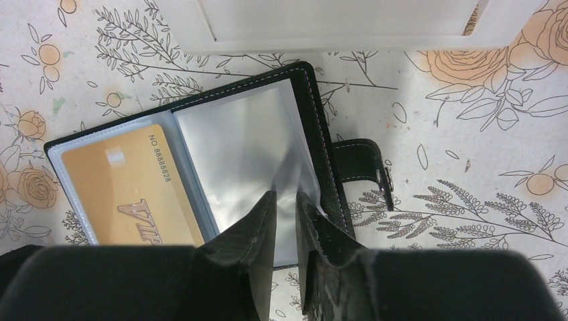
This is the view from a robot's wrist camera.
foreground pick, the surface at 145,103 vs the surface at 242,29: The surface at 242,29
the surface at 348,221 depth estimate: 0.15 m
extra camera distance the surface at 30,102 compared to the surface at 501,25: 0.07 m
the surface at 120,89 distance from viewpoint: 0.15 m
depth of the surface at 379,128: 0.14 m
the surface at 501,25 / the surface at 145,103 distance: 0.16 m
